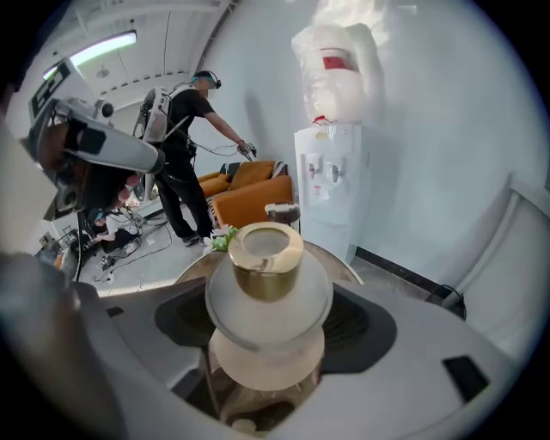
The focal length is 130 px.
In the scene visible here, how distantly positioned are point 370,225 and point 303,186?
0.523 metres

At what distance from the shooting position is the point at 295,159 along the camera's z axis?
3.239 feet

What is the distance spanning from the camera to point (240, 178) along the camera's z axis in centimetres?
129.5

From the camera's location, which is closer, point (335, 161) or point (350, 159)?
point (350, 159)

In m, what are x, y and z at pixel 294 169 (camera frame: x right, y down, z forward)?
(0.166, -0.384, 1.040)

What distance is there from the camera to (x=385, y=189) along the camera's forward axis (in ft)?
1.874

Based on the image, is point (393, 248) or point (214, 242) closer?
point (214, 242)

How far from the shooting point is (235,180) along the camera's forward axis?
1.338 meters

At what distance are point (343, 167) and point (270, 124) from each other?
88.7cm

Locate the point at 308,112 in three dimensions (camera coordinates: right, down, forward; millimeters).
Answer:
(162, -498, 516)

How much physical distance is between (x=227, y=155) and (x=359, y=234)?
81.48 inches

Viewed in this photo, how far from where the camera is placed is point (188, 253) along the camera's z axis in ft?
3.805

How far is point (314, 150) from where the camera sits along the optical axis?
0.505 m

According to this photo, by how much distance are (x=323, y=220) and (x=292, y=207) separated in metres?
0.377

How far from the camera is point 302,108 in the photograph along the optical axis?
0.724 meters

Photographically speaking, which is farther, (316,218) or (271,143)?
(271,143)

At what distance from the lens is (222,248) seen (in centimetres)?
33.6

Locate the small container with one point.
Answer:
(268, 284)
